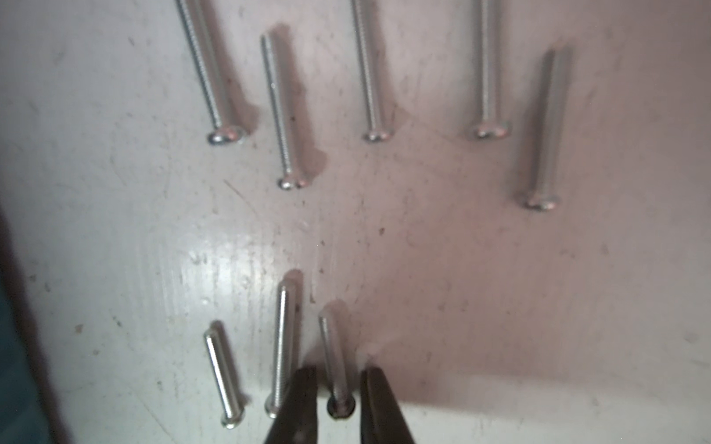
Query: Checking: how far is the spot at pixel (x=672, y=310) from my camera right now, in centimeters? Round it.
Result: 8 centimeters.
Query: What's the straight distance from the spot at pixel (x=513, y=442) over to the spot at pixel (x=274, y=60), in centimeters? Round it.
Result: 13 centimeters.
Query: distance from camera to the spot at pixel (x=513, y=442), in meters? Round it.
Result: 0.10 meters.
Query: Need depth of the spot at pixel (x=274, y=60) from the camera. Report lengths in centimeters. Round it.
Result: 7 centimeters.
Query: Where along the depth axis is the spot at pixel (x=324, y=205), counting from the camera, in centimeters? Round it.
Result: 8 centimeters.
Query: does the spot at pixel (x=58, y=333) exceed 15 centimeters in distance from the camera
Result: No.
